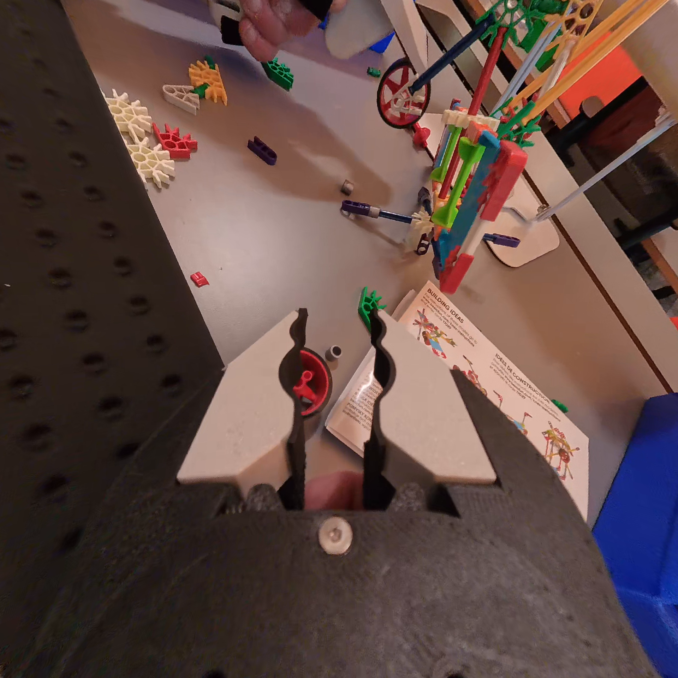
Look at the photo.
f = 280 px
[request] If I'm looking through this camera, how far away is the red-hubbed wheel @ (311, 385)?
[reply] Roughly 173 mm.
[request] Could you estimate how far the small grey spacer @ (333, 354) is from the camera?
[reply] Roughly 186 mm.
[request] Could you estimate how far the printed booklet @ (477, 367) is from the camera?
[reply] Roughly 225 mm.
